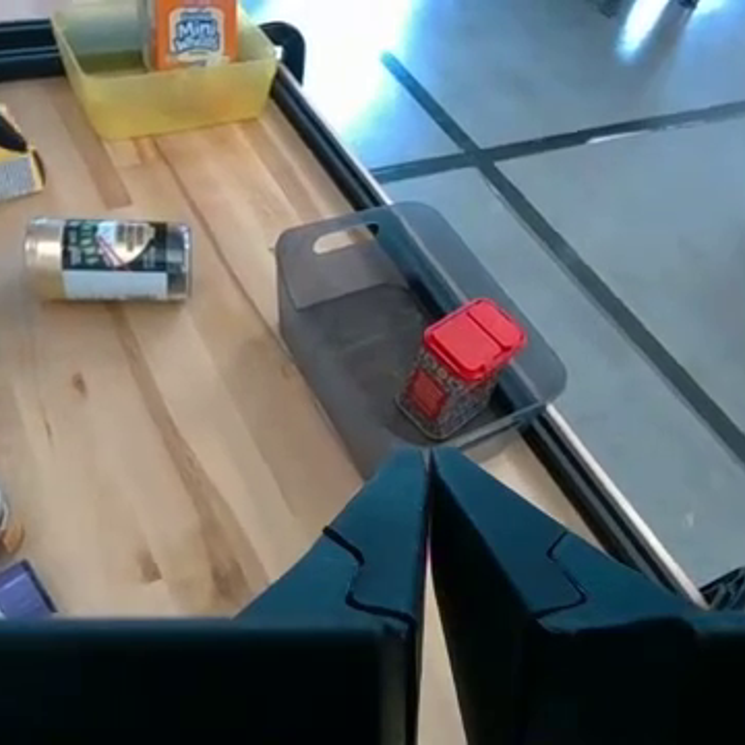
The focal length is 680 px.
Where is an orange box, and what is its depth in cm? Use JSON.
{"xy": [205, 44], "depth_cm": 61.7}
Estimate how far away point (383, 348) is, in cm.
53.7
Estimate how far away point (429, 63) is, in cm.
256.1
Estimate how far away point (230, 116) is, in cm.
66.3
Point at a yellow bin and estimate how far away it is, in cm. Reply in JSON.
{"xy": [137, 102], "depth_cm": 59.9}
